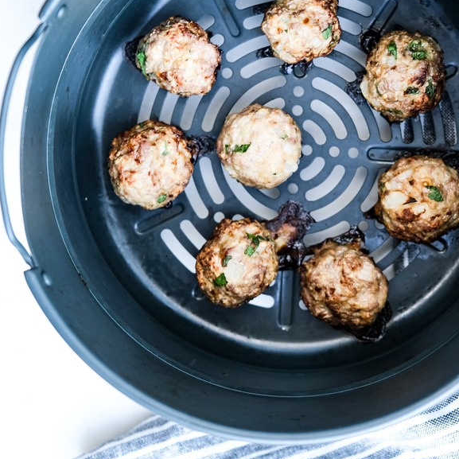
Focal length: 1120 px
(1) Depth of the air fryer basket near (334, 177) from the viewer? Report lengths in inches. Just the number.
Solution: 19.4
(2) What's the minimum gripper opening that fits around the cooked turkey meatball near (343, 285)? Report lengths in inches. Just the number.
Solution: 1.5
(3) How far off is the cooked turkey meatball near (343, 285) from whoever took this picture? Report lengths in inches. Just the number.
Solution: 18.1
